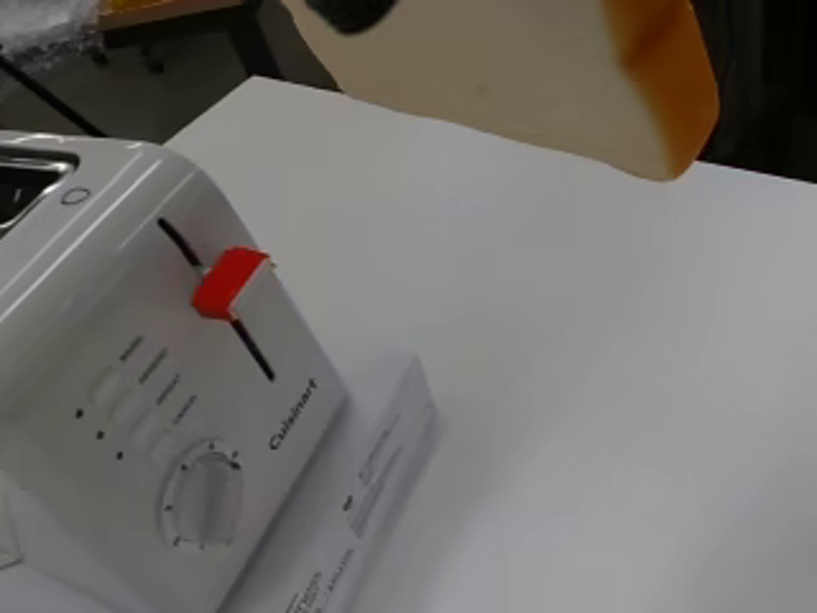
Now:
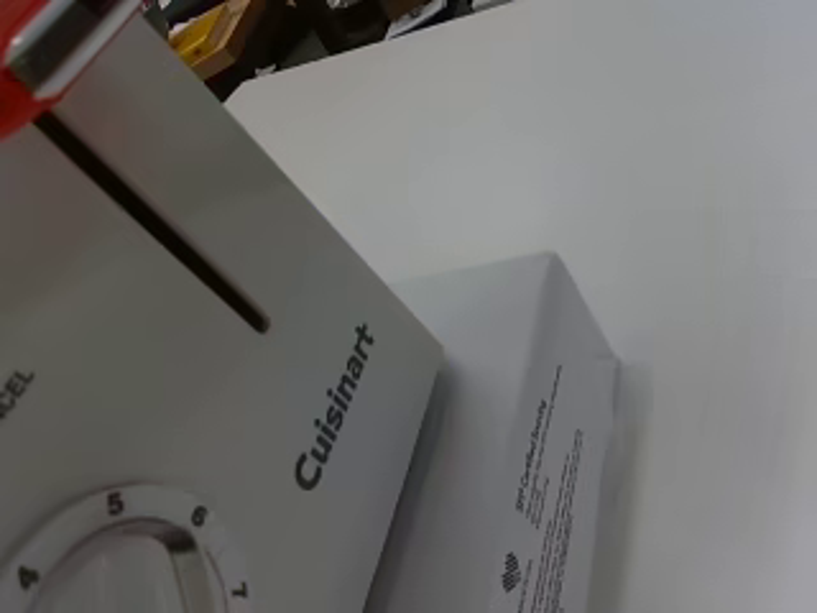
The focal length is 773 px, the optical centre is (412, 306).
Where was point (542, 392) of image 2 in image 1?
[386, 426]
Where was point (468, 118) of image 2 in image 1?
[411, 203]
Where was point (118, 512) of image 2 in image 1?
[212, 449]
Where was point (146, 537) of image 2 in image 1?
[222, 461]
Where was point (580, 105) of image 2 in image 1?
[478, 230]
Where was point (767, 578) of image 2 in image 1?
[460, 533]
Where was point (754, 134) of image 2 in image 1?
[554, 298]
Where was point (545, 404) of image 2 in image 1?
[385, 432]
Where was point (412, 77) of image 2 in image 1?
[385, 146]
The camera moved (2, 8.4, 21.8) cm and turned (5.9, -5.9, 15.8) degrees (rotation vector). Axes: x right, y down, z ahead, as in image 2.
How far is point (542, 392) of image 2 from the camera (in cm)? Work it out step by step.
Match in image 1: (386, 426)
Lens distortion: small
Without the rotation = (386, 426) rotated by (-5.9, 5.9, -15.8) degrees = (511, 500)
Disparity in y = 500 − 392 = 108 px
Pixels from centre = 500 − 306 = 194 px
Depth = (focal length × move down − pixels from centre × move ahead) ÷ disparity = (773 × 8.4 − 194 × 21.8) ÷ 108 = (6493.2 − 4229.2) ÷ 108 = 2264 ÷ 108 = 21.0 cm
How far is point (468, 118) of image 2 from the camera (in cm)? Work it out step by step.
Match in image 1: (411, 203)
Lens distortion: small
Without the rotation = (411, 203) rotated by (-5.9, 5.9, -15.8) degrees = (473, 275)
Disparity in y = 275 − 118 = 157 px
Pixels from centre = 275 − 306 = -31 px
Depth = (focal length × move down − pixels from centre × move ahead) ÷ disparity = (773 × 8.4 − (-31) × 21.8) ÷ 157 = (6493.2 − (-675.8)) ÷ 157 = 7169 ÷ 157 = 45.7 cm
